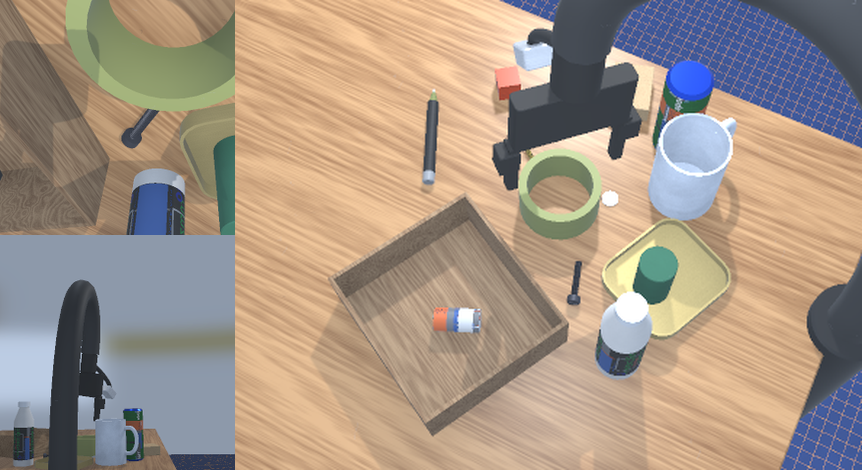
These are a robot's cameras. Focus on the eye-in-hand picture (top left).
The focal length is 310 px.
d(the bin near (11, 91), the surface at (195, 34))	11.3 centimetres
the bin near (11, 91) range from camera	18.3 centimetres
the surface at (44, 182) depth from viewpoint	30.1 centimetres
